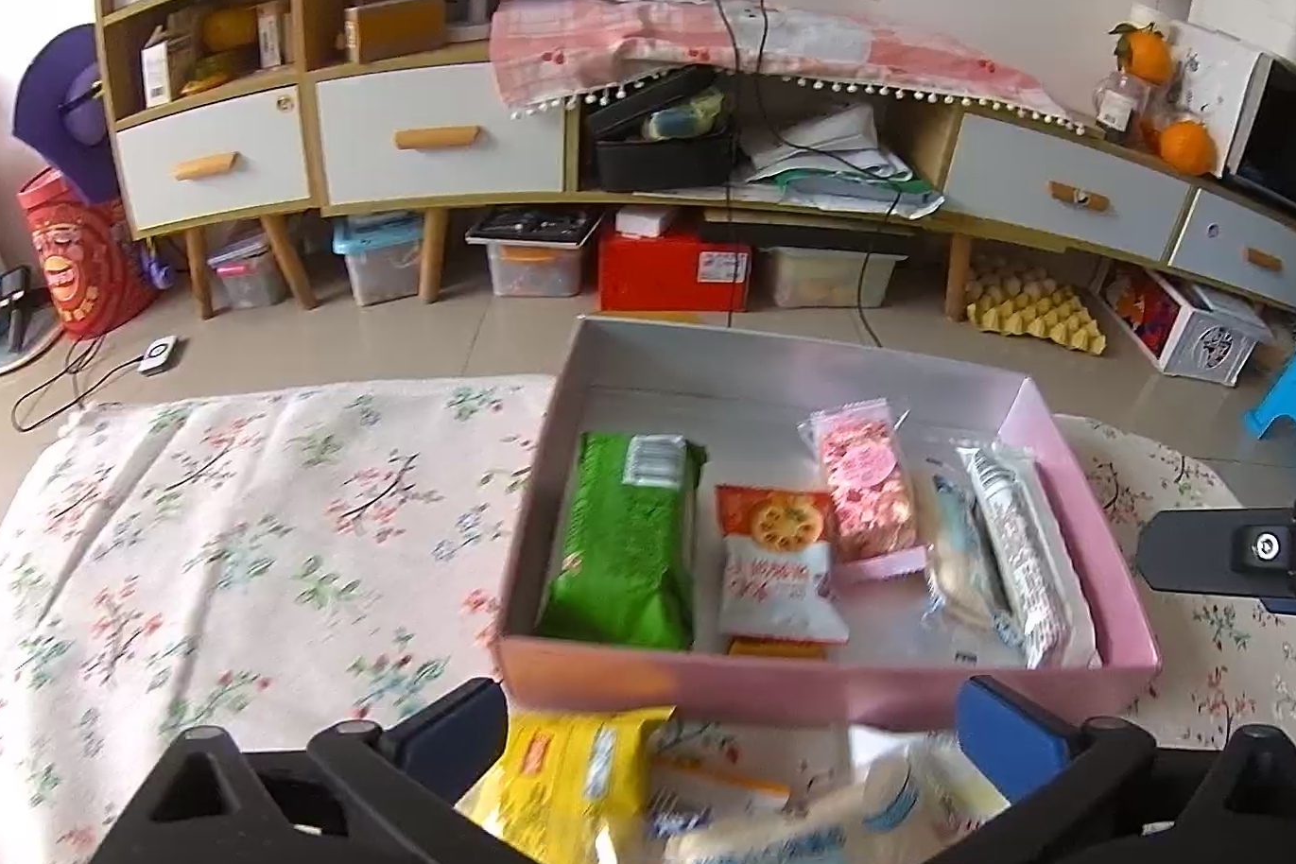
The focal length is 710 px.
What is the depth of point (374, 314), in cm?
99.2
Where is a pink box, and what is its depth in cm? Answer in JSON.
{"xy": [734, 390], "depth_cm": 37.6}
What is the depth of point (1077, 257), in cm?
131.9
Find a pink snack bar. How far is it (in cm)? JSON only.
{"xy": [855, 438], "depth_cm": 32.7}
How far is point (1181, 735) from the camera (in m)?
0.266
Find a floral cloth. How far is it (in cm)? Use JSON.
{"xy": [267, 565], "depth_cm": 26.5}
